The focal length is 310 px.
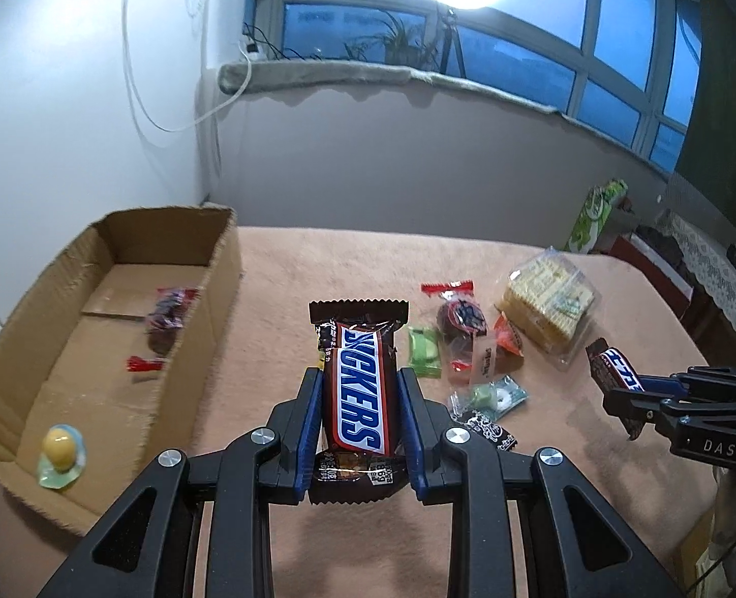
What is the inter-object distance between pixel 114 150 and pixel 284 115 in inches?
15.97

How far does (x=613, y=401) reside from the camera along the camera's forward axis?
5.73 inches

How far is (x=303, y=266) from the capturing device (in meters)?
0.294

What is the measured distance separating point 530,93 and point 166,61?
1.628m

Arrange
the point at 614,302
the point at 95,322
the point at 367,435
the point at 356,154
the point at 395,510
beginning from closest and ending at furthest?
the point at 367,435
the point at 395,510
the point at 95,322
the point at 614,302
the point at 356,154

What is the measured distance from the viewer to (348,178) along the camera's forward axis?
71.4cm

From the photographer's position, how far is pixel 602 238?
0.764 metres

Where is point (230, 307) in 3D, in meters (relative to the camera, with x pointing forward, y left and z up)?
(0.239, 0.113, -0.007)

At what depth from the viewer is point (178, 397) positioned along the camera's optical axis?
135 millimetres

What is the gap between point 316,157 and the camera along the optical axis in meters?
0.669

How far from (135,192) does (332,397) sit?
18.59 inches

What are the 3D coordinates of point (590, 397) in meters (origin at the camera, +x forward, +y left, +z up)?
(0.213, -0.195, -0.086)

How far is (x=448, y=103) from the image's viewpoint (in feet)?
1.975

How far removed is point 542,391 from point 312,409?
0.670 feet

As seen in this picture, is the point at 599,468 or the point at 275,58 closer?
the point at 599,468

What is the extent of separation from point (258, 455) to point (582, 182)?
1.046 m

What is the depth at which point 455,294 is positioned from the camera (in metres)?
0.251

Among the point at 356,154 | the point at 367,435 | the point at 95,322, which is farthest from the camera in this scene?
the point at 356,154

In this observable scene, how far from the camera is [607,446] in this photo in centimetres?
17.4

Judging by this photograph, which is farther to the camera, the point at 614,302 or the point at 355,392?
the point at 614,302

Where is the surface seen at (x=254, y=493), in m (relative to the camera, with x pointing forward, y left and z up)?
(0.057, 0.025, -0.044)

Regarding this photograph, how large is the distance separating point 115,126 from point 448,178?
71.7cm

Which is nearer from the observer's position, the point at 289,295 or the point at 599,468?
the point at 599,468
